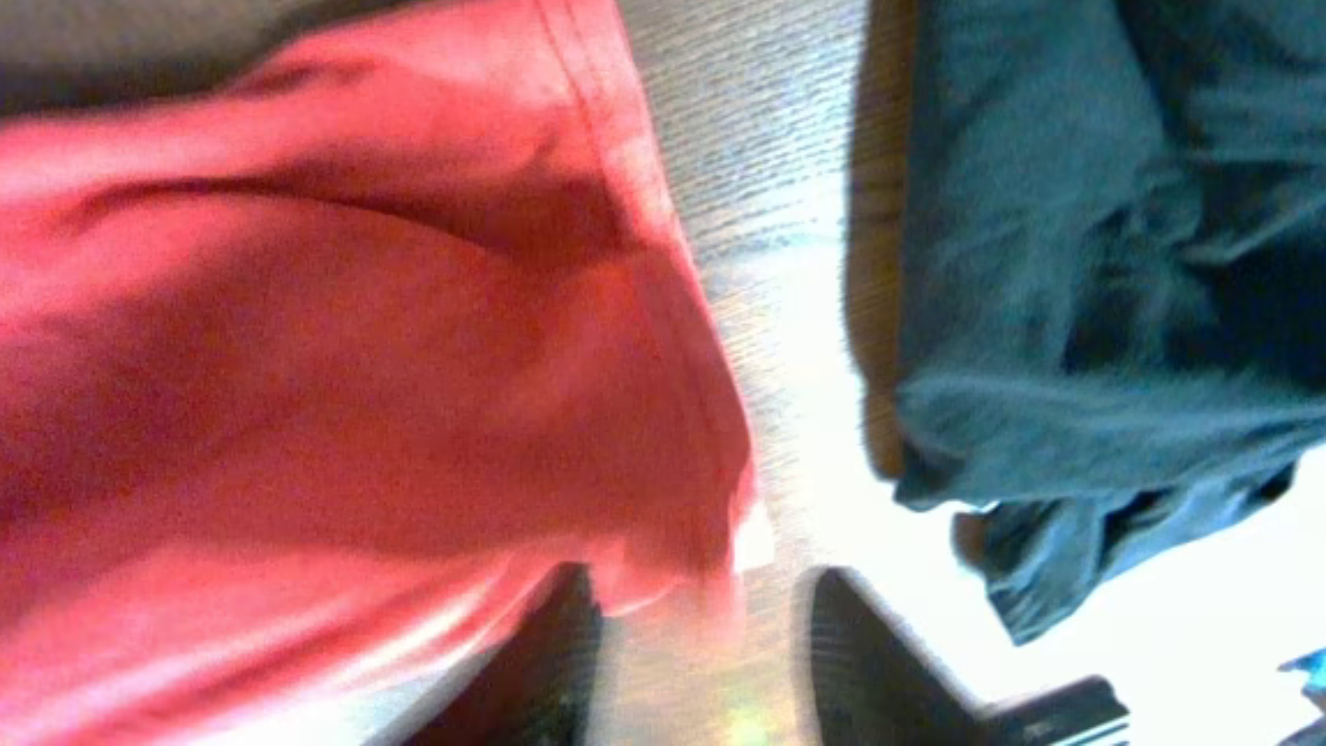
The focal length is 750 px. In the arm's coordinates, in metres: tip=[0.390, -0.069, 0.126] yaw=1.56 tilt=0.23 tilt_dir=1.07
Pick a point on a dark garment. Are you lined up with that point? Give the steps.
Dark garment: at (1176, 227)
Going straight down, the gripper lands at: (613, 239)
Gap right in the image: about 0.151 m
Gap up in the image: about 0.000 m
Image right, in the arm's axes = (cos(yaw), sin(yaw)) = (cos(1.56), sin(1.56)) = (0.011, 1.000)
Image up, in the arm's axes = (-sin(yaw), cos(yaw)) = (-1.000, 0.011)
Move = gap right * image right + gap up * image up = 0.151 * (0.011, 1.000) + 0.000 * (-1.000, 0.011) = (0.002, 0.151) m
Target = tip + move = (0.390, -0.069) + (0.002, 0.151) = (0.392, 0.082) m
Distance to move = sqrt(0.002^2 + 0.151^2) = 0.151 m
Lined up (within 0.02 m)? 0.151 >= 0.02, so no
